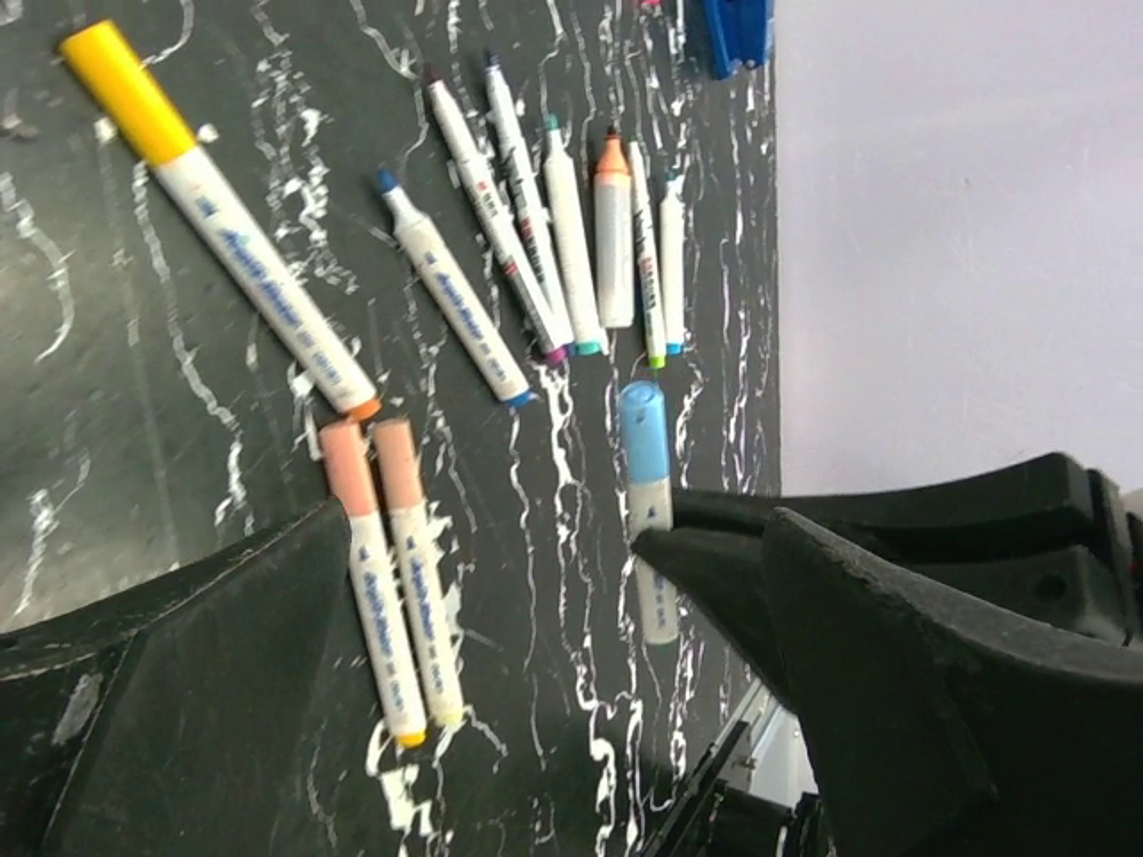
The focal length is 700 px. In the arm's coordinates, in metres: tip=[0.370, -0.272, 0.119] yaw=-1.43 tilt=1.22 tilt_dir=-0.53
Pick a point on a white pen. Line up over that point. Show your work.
White pen: at (474, 170)
Spot straight below the gripper: (245, 488)
Gap right in the image ≈ 0.093 m
Gap up in the image ≈ 0.116 m
Image right, in the arm's axes = (cos(yaw), sin(yaw)) = (cos(-1.43), sin(-1.43)) = (0.140, -0.990)
Image up, in the arm's axes = (-sin(yaw), cos(yaw)) = (0.990, 0.140)
Move = gap right × image right + gap up × image up = 0.093 × (0.140, -0.990) + 0.116 × (0.990, 0.140) = (0.128, -0.076) m
Target = tip + move = (0.370, -0.272) + (0.128, -0.076) = (0.498, -0.348) m
Length of the move = √(0.128² + (-0.076)²) = 0.149 m
Already lined up (within 0.02 m)? 0.149 ≥ 0.02, so no
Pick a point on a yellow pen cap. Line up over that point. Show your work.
Yellow pen cap: at (100, 58)
Spot straight below the gripper: (245, 488)
Gap right in the image ≈ -0.042 m
Gap up in the image ≈ 0.104 m
Image right, in the arm's axes = (cos(yaw), sin(yaw)) = (cos(-1.43), sin(-1.43)) = (0.140, -0.990)
Image up, in the arm's axes = (-sin(yaw), cos(yaw)) = (0.990, 0.140)
Move = gap right × image right + gap up × image up = -0.042 × (0.140, -0.990) + 0.104 × (0.990, 0.140) = (0.097, 0.056) m
Target = tip + move = (0.370, -0.272) + (0.097, 0.056) = (0.467, -0.216) m
Length of the move = √(0.097² + 0.056²) = 0.112 m
Already lined up (within 0.02 m)? 0.112 ≥ 0.02, so no
